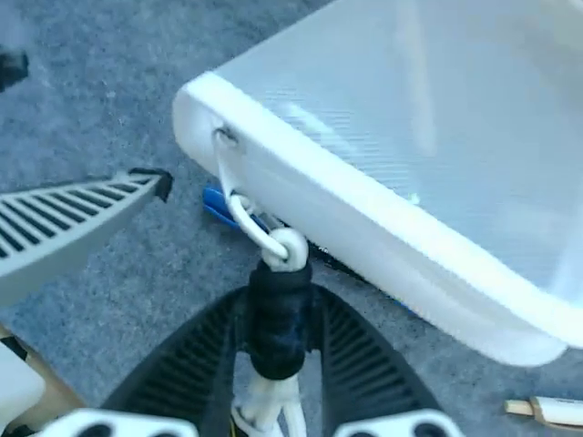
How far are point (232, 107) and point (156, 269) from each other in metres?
0.139

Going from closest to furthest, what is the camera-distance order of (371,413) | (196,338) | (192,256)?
1. (371,413)
2. (196,338)
3. (192,256)

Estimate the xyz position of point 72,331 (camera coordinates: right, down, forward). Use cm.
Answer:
(-12.1, 6.0, 21.8)

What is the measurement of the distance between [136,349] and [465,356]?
0.166 m

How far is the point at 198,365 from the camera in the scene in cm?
9.3

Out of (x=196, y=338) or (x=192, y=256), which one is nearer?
(x=196, y=338)

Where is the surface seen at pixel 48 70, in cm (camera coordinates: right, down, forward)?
(-15.3, -9.0, 24.8)

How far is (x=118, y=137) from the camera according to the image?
0.777 feet

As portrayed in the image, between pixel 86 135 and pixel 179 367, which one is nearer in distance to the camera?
pixel 179 367

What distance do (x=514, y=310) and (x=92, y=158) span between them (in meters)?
0.227

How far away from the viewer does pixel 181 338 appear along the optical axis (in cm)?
10.0

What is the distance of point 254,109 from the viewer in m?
0.109

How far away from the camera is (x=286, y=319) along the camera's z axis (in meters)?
0.112

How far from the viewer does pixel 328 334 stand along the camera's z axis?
10.5 centimetres

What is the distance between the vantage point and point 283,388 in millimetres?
121

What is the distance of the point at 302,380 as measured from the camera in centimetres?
20.5

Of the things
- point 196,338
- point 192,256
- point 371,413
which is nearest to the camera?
point 371,413

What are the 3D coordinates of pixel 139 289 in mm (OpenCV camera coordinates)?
(-86, 37, 220)

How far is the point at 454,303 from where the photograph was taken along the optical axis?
9.9 cm

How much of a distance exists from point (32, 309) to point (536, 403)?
25.8 cm

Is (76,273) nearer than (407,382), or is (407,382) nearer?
(407,382)

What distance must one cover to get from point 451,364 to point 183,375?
15.3 cm

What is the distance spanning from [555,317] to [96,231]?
0.360ft
